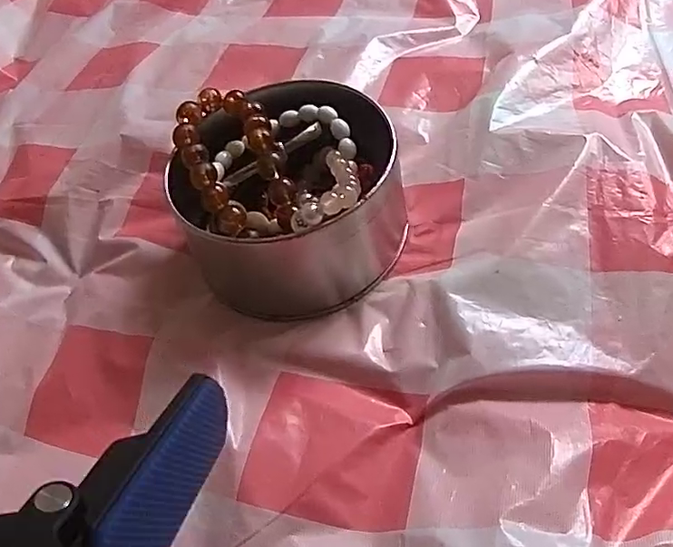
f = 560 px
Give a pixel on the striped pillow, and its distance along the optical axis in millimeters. I don't see the striped pillow anywhere in the frame.
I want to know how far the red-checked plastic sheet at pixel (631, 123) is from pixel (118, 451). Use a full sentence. The Euclidean distance from the red-checked plastic sheet at pixel (631, 123) to pixel (118, 451) measures 262mm.
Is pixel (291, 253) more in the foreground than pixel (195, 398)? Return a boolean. False
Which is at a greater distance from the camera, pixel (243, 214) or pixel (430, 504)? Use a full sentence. Measured from the camera, the farther of pixel (243, 214) and pixel (430, 504) is pixel (243, 214).
